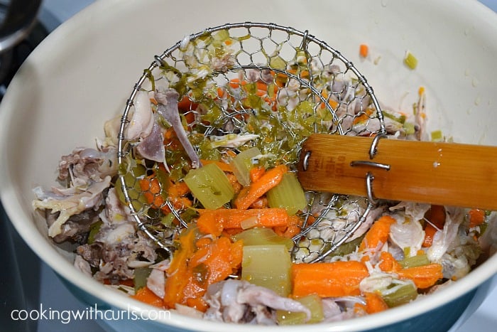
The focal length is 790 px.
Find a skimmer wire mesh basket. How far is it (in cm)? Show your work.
Location: (248, 116)
Endpoints: (120, 148), (375, 99)
Apparent size = √((375 − 120)² + (148 − 99)²) = 260 px
Real size ≈ 14.0 cm
Distance = focal length × real size ÷ apparent size = 790 × 14.0 ÷ 260 = 42.5 cm
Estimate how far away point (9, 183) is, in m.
0.350
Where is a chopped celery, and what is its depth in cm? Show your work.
Location: (263, 237)
Endpoints: (234, 235), (292, 241)
Apparent size = √((292 − 234)² + (241 − 235)²) = 58 px
Real size ≈ 2.8 cm
Distance = focal length × real size ÷ apparent size = 790 × 2.8 ÷ 58 = 38.1 cm
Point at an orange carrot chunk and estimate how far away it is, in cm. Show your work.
Location: (241, 219)
Endpoints: (197, 222), (289, 216)
Apparent size = √((289 − 197)² + (222 − 216)²) = 92 px
Real size ≈ 4.6 cm
Distance = focal length × real size ÷ apparent size = 790 × 4.6 ÷ 92 = 39.5 cm
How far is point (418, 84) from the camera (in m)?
0.438
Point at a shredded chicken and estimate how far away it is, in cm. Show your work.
Location: (246, 303)
Endpoints: (205, 298), (309, 311)
Apparent size = √((309 − 205)² + (311 − 298)²) = 105 px
Real size ≈ 4.5 cm
Distance = focal length × real size ÷ apparent size = 790 × 4.5 ÷ 105 = 33.9 cm
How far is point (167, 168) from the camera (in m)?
0.410
